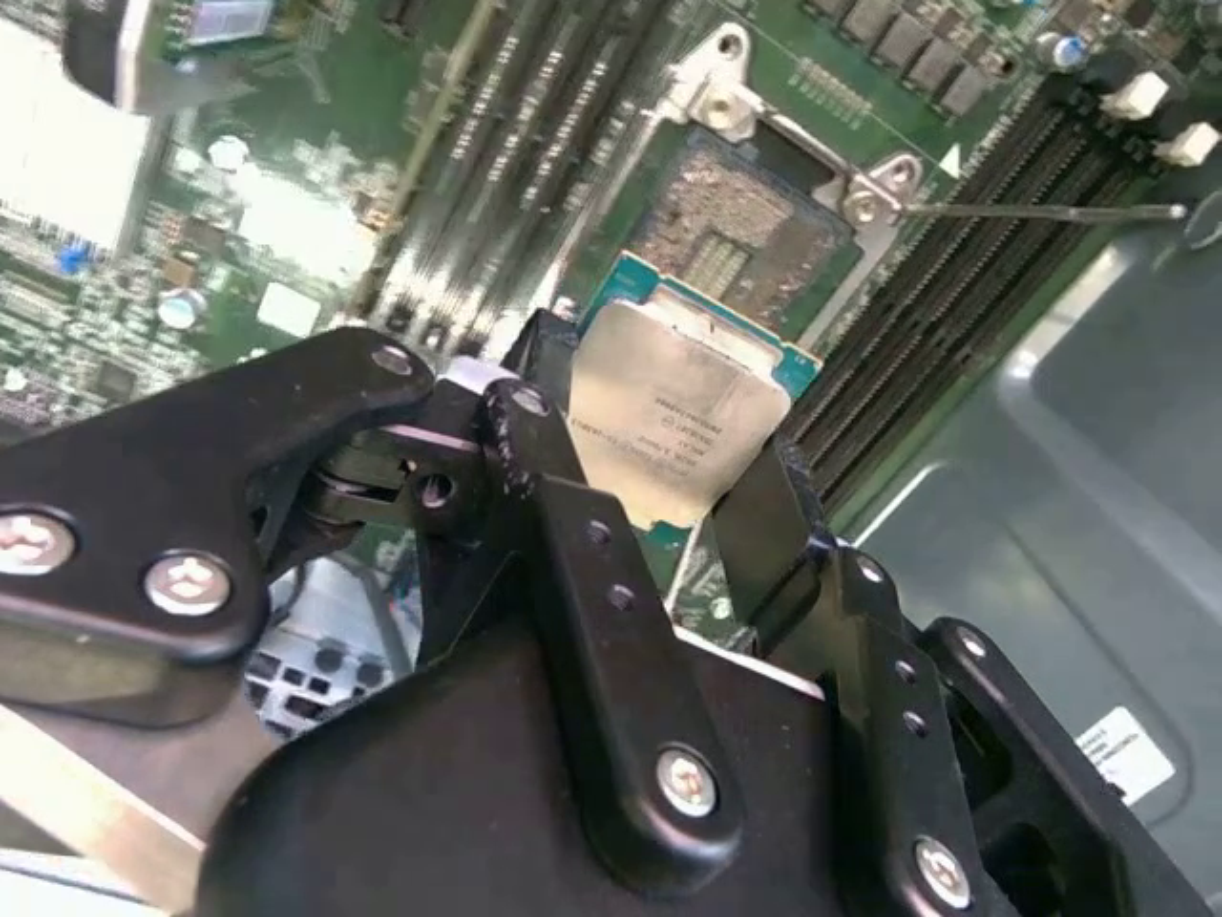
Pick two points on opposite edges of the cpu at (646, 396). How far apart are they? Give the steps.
Physical span ≈ 4.3 cm
Edge pixels: (573, 355), (755, 457)
Span in the image = sqrt((755 - 573)^2 + (457 - 355)^2) = 209 px
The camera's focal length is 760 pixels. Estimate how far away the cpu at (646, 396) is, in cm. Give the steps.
Depth = focal length * physical span / span in the image = 760 * 4.3 / 209 = 15.6 cm
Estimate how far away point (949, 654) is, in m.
0.112
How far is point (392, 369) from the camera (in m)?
0.106
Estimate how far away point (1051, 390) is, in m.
0.210
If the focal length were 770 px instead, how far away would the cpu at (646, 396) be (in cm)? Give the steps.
Depth = focal length * physical span / span in the image = 770 * 4.3 / 209 = 15.8 cm
